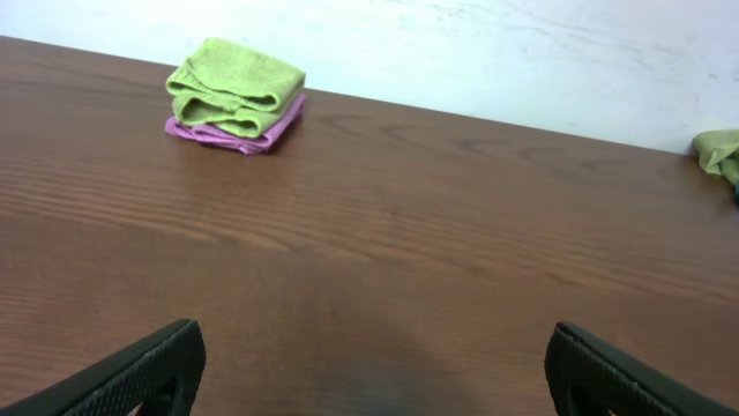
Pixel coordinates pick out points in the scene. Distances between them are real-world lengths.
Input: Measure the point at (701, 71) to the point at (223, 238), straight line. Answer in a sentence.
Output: Measured point to point, the point at (701, 71) and the point at (223, 238) are 76.9 cm apart.
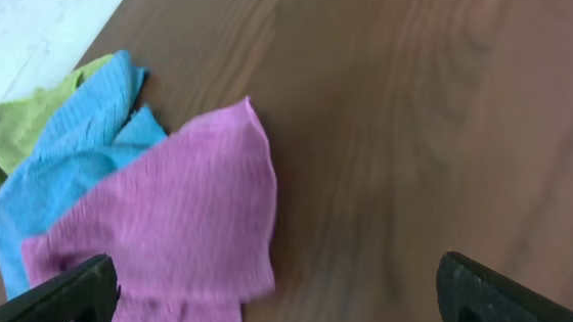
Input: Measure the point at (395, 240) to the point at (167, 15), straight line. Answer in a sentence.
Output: Measured point to point, the point at (395, 240) and the point at (167, 15) are 39.0 cm apart.
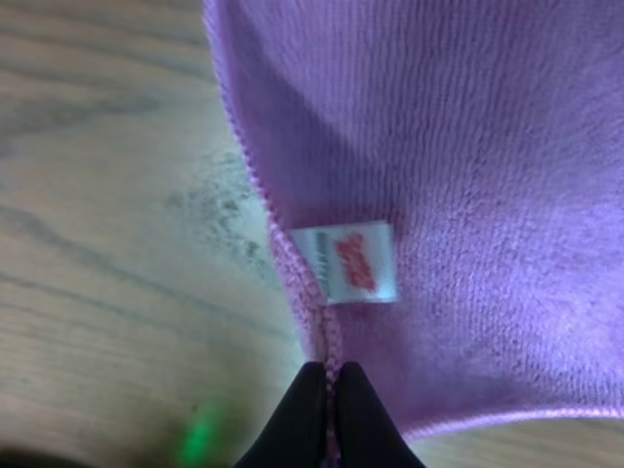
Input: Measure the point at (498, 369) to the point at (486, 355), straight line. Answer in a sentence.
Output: Measured point to point, the point at (498, 369) and the point at (486, 355) are 0.6 cm apart.
